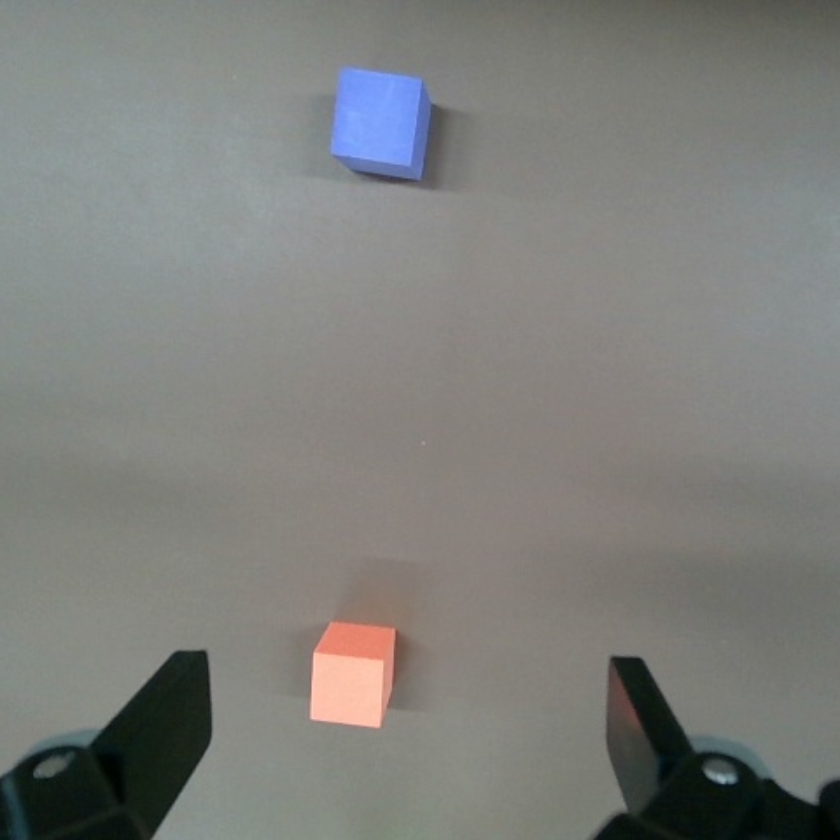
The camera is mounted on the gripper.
[request] When handing tools across in bottom-to-top image order, which of the orange block at column 352, row 664 or the sky-blue blue block at column 382, row 109 passes over last?
Options: the sky-blue blue block | the orange block
[reply] the sky-blue blue block
[request] Fill the blank with right or left so the sentence is correct for the camera view: 'The gripper is not to the ___ of the sky-blue blue block at column 382, row 109.'
Options: right | left
[reply] left
